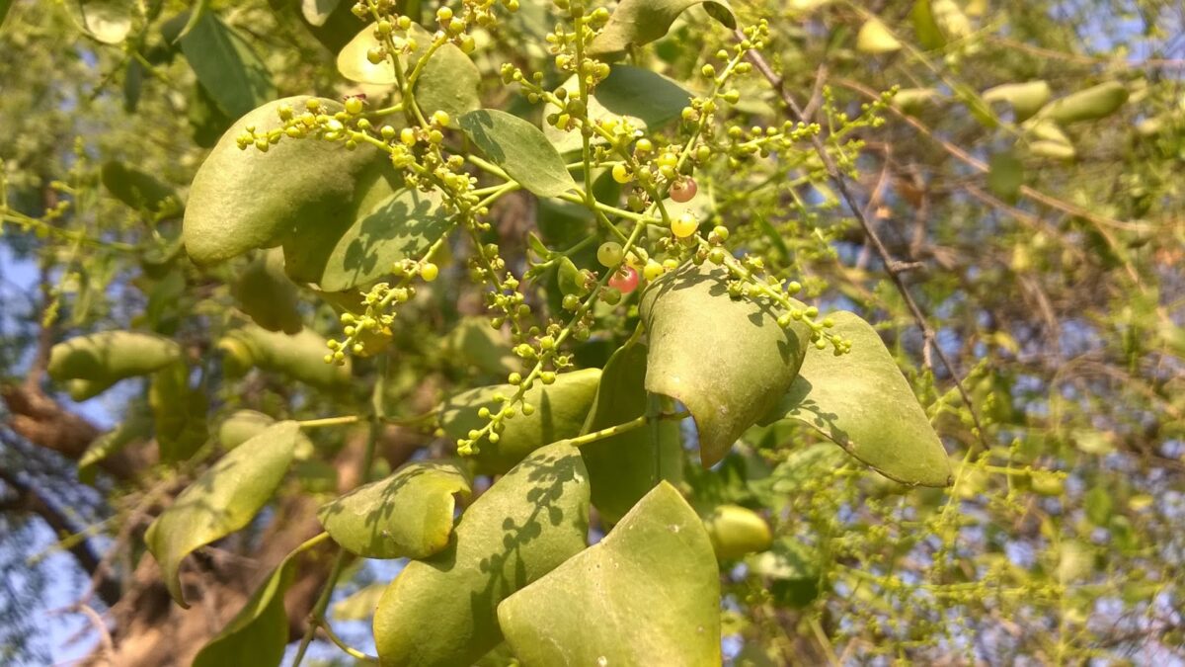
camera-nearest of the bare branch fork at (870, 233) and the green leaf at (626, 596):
the green leaf
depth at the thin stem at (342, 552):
0.42 metres
